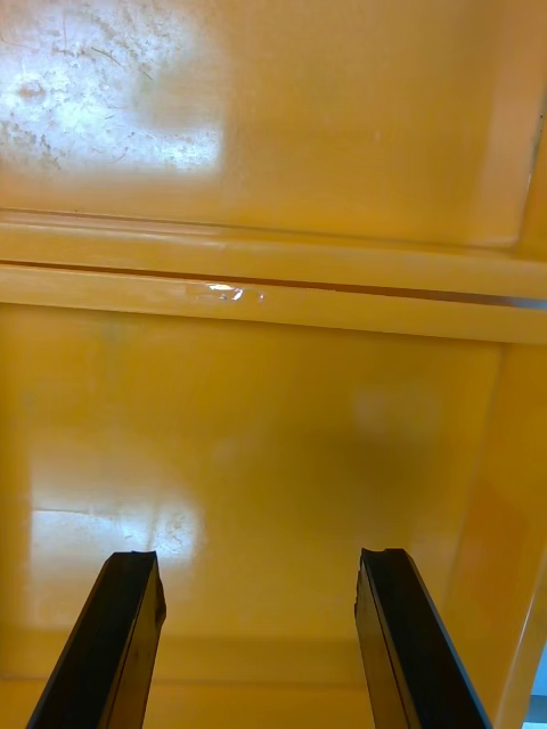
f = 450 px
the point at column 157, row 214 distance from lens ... 23 cm
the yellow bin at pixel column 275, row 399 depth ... 26 cm
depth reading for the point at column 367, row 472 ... 27 cm
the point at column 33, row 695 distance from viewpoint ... 30 cm
